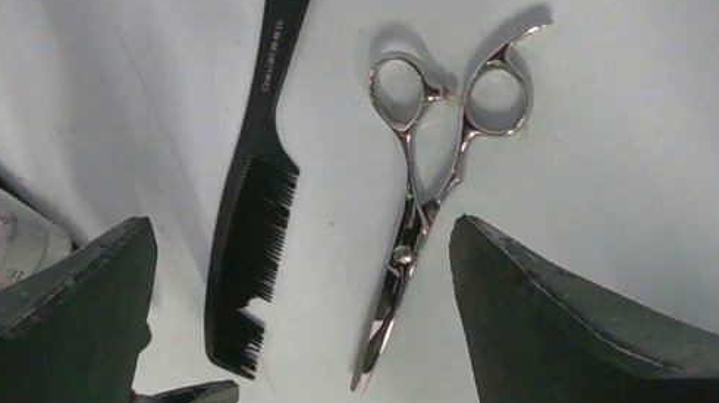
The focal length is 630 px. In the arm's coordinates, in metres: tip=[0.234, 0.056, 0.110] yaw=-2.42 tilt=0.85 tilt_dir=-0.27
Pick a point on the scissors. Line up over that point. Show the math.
Scissors: at (504, 62)
Going straight down, the gripper lands at: (445, 157)
Gap right in the picture ≈ 0.020 m
Gap up in the picture ≈ 0.035 m
Picture right, in the arm's axes = (cos(yaw), sin(yaw)) = (cos(-2.42), sin(-2.42)) = (-0.751, -0.661)
Picture up, in the arm's axes = (-sin(yaw), cos(yaw)) = (0.661, -0.751)
Move = gap right × picture right + gap up × picture up = 0.020 × (-0.751, -0.661) + 0.035 × (0.661, -0.751) = (0.008, -0.040) m
Goal = tip + move = (0.234, 0.056) + (0.008, -0.040) = (0.242, 0.016) m
Length of the move = √(0.008² + (-0.040)²) = 0.041 m
Lined up before the move (within 0.02 m)? 0.041 ≥ 0.02, so no
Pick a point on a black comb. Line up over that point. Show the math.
Black comb: at (254, 213)
Going straight down, the gripper lands at: (445, 157)
Gap right in the picture ≈ -0.086 m
Gap up in the picture ≈ -0.035 m
Picture right, in the arm's axes = (cos(yaw), sin(yaw)) = (cos(-2.42), sin(-2.42)) = (-0.751, -0.661)
Picture up, in the arm's axes = (-sin(yaw), cos(yaw)) = (0.661, -0.751)
Move = gap right × picture right + gap up × picture up = -0.086 × (-0.751, -0.661) + (-0.035) × (0.661, -0.751) = (0.041, 0.083) m
Goal = tip + move = (0.234, 0.056) + (0.041, 0.083) = (0.275, 0.139) m
Length of the move = √(0.041² + 0.083²) = 0.093 m
Lined up before the move (within 0.02 m)? 0.093 ≥ 0.02, so no
